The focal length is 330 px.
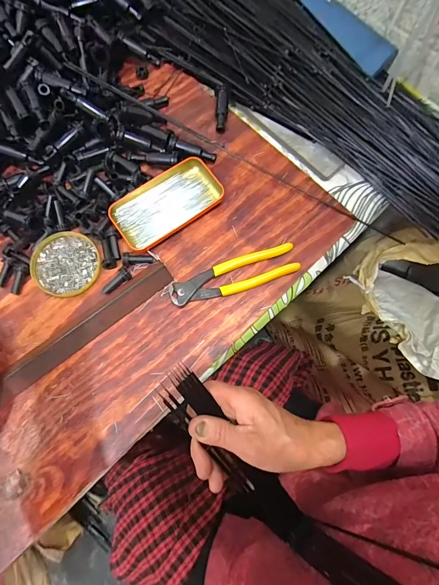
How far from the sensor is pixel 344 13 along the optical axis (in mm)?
487

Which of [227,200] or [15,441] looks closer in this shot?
[15,441]

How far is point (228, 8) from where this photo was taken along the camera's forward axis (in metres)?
0.50

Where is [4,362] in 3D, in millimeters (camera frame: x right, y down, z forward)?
(-262, 85, 407)

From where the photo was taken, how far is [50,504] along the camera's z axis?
1.193 feet

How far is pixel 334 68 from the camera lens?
47.3 centimetres

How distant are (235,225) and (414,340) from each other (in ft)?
1.03

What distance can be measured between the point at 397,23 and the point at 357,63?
70 millimetres

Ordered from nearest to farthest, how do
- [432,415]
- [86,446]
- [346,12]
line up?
1. [432,415]
2. [86,446]
3. [346,12]

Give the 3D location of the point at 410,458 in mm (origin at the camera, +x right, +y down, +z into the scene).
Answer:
(184, 160, 323)

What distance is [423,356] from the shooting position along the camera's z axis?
18.26 inches

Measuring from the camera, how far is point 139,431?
386mm

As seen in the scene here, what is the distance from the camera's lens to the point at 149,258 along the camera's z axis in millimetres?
431

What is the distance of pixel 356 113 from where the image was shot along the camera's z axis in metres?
0.47

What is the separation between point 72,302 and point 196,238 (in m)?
0.18

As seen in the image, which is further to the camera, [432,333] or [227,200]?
[432,333]

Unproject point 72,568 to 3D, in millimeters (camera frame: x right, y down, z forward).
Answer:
(-446, 837, 1015)

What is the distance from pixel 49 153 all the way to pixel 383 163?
45.4 centimetres

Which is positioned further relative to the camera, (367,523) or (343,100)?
(343,100)

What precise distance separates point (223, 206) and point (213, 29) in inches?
11.01

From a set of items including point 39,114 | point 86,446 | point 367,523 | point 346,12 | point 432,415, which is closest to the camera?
point 367,523

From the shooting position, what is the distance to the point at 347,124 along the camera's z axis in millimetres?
476

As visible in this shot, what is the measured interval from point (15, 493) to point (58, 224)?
1.039 ft
